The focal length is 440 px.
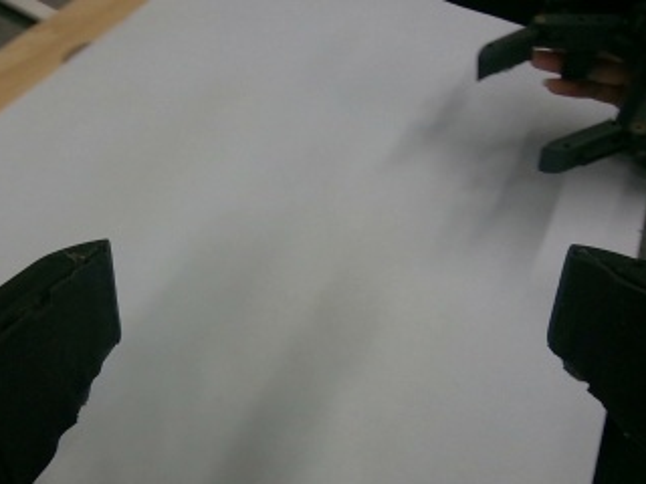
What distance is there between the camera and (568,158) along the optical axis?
0.259m

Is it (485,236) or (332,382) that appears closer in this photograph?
(332,382)

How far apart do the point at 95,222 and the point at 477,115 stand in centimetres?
32.5

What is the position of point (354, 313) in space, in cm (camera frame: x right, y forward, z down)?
(2.0, 28.9, 4.7)

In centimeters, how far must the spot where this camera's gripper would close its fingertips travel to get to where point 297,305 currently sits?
17.9

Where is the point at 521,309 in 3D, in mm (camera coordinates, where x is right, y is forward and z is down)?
(132, 302, 45)

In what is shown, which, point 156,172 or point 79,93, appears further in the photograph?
point 79,93

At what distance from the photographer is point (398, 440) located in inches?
9.95

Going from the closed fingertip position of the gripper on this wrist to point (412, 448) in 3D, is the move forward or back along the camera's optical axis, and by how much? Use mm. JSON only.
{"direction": "forward", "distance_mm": 137}

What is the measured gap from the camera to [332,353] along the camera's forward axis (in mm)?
274

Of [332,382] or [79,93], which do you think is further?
[79,93]

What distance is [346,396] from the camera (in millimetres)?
262

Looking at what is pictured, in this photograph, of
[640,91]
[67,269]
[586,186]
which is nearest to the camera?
[67,269]

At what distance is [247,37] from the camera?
0.426m

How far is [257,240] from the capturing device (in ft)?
1.018

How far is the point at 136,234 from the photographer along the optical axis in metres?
0.304

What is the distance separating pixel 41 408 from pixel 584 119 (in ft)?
1.482

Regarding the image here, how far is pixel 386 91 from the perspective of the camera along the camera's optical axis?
1.308ft

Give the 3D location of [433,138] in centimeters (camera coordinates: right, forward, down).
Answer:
(9.1, 37.5, -8.7)

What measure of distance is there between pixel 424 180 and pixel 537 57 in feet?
0.366

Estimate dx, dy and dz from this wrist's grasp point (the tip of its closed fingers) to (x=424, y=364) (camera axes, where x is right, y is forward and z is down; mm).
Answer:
(61, 163, 68)

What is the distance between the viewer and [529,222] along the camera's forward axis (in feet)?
1.110

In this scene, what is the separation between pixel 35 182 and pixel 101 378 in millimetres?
168

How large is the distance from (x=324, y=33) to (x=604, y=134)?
281 mm

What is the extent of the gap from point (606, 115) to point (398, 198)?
0.718 ft

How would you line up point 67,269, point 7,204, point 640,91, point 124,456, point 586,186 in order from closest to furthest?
point 67,269 → point 124,456 → point 640,91 → point 7,204 → point 586,186

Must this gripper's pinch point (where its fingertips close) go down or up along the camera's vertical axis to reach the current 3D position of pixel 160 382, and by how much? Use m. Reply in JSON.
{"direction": "down", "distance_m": 0.076}
